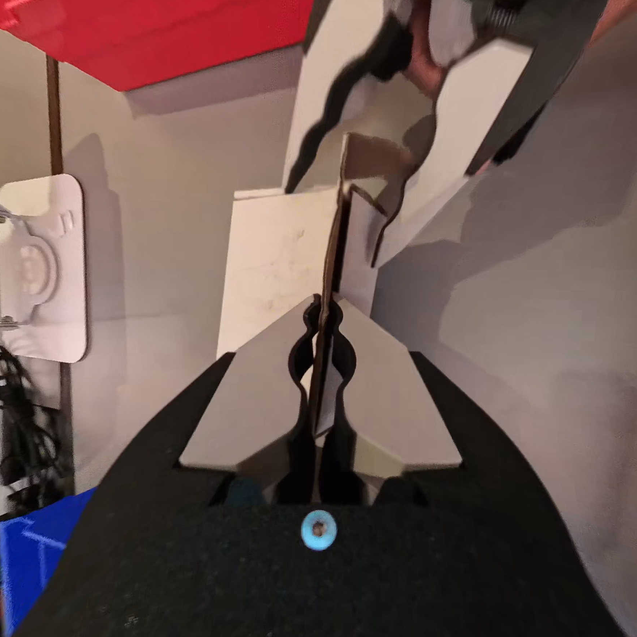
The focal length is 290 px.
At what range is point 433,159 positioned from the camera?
0.131 m

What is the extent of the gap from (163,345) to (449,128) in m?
0.319

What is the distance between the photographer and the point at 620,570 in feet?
0.624

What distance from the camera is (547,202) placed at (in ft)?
0.650

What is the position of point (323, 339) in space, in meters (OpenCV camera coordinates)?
(0.002, 0.010, 0.131)

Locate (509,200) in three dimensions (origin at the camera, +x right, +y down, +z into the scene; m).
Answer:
(0.135, -0.083, 0.206)

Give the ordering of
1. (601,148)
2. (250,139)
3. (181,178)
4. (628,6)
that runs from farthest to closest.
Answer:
(181,178) → (250,139) → (601,148) → (628,6)

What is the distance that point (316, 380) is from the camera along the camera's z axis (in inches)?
5.30

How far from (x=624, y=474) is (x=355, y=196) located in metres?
0.252

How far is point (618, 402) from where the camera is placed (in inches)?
7.41

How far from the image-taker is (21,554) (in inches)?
10.62

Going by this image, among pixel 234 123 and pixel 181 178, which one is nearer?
pixel 234 123

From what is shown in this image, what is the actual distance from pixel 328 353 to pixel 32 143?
49.6 cm

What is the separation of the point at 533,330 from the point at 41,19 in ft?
1.405

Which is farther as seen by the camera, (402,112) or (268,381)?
(402,112)

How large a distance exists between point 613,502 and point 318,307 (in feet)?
0.810

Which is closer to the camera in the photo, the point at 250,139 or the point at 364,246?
the point at 364,246

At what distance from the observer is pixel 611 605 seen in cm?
19.2

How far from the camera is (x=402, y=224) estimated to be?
0.149 meters

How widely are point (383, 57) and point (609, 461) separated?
0.910 ft

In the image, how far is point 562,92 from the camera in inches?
7.61

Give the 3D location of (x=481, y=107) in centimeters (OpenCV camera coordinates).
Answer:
(6.4, -8.2, 11.5)

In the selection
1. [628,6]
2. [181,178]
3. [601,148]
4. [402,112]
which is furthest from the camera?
[181,178]
